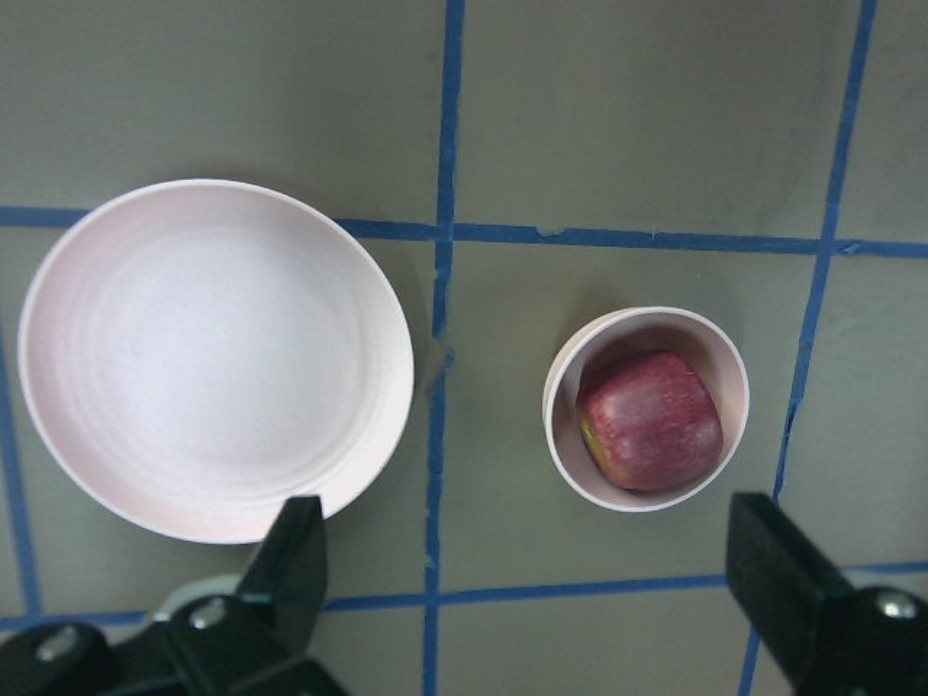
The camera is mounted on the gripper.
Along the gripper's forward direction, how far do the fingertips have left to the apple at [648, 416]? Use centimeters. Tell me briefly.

20.0 centimetres along the approach axis.

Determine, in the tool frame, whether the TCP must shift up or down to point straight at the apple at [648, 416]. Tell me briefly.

Move the gripper down.

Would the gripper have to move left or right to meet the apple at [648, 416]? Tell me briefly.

Pretty sure it's right.

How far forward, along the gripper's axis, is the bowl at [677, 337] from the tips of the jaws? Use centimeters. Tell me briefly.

It's 24.8 centimetres.

